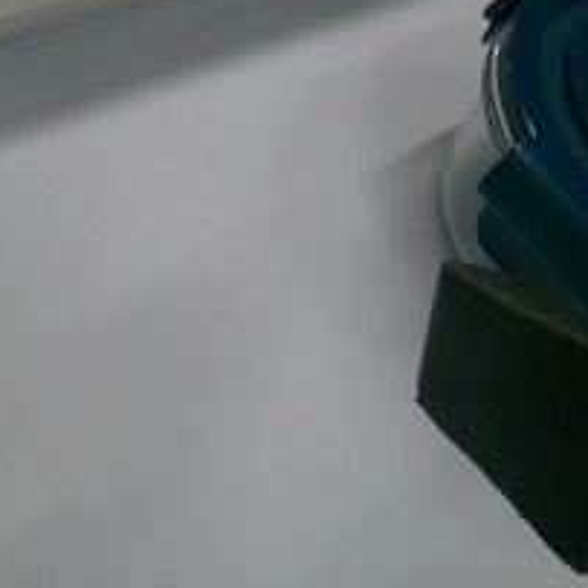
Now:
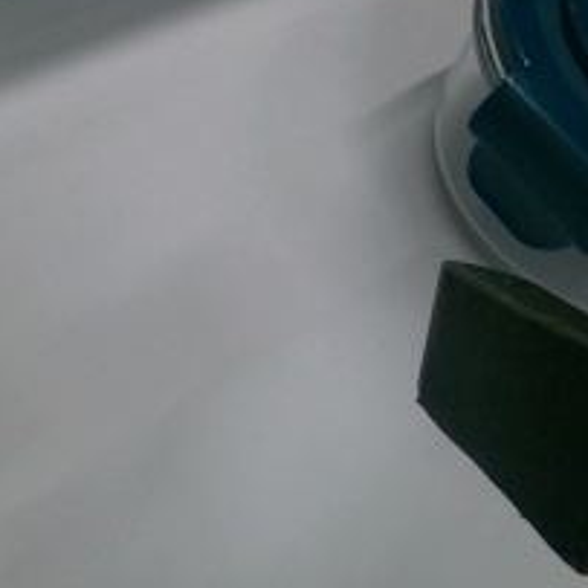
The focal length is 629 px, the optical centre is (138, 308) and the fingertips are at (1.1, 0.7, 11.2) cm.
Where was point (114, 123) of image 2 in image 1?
[134, 166]
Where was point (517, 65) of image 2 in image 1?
[524, 134]
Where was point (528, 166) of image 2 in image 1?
[535, 228]
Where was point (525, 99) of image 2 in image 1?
[533, 167]
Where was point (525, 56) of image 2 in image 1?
[532, 125]
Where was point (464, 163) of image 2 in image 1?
[473, 224]
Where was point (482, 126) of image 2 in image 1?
[491, 189]
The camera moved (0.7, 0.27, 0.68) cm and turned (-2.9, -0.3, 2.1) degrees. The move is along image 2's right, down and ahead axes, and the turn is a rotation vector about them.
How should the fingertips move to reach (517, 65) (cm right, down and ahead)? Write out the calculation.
Same point in image 1: (524, 134)
Lens distortion: small
With the camera's turn undone = (524, 134) rotated by (2.9, 0.3, -2.1) degrees = (527, 84)
Parallax in y = 84 - 65 = 19 px
Pixels from centre = 84 - 308 = -224 px
Depth = (focal length * move down - pixels from centre * move ahead) / parallax = (629 * 0.27 - (-224) * 0.68) / 19 = (169.83 - (-152.32)) / 19 = 322.15 / 19 = 17.0 cm
Right of the camera = (x - centre x) * depth / focal length = (517 - 138) * 17.0 / 629 = 10.2 cm
Down from the camera = (y - centre y) * depth / focal length = (65 - 308) * 17.0 / 629 = -6.6 cm
Offset = (right, down, depth) - fingertips = (10.2, -6.6, 17.0) - (1.1, 0.7, 11.2) = (9.1, -7.3, 5.8) cm
Between the fingers? no
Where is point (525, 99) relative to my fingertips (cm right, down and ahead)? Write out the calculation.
Same point in image 1: (533, 167)
Lens distortion: small
With the camera's turn undone = (533, 167) rotated by (2.9, 0.3, -2.1) degrees = (537, 118)
Parallax in y = 118 - 99 = 19 px
Pixels from centre = 118 - 308 = -190 px
Depth = (focal length * move down - pixels from centre * move ahead) / parallax = (629 * 0.27 - (-190) * 0.68) / 19 = (169.83 - (-129.2)) / 19 = 299.03 / 19 = 15.7 cm
Right of the camera: about 9.8 cm
Down from the camera: about -5.3 cm
Offset = (right, down, depth) - fingertips = (9.8, -5.3, 15.7) - (1.1, 0.7, 11.2) = (8.7, -6.0, 4.5) cm
Between the fingers? no
